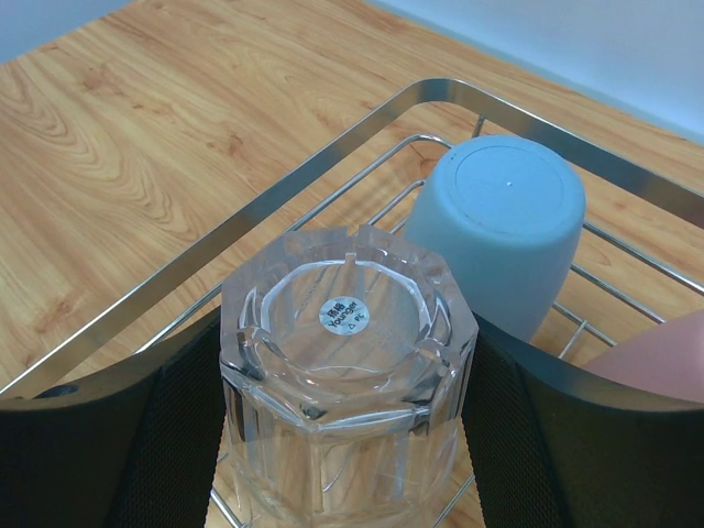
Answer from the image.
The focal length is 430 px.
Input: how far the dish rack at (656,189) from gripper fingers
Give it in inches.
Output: 5.4 inches
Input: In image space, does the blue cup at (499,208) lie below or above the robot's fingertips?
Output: Above
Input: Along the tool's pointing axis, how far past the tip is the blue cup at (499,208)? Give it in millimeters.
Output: 22 millimeters
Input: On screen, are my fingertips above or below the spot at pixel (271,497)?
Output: Above
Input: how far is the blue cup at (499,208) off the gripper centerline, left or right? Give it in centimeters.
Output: Right: 5.1 centimeters
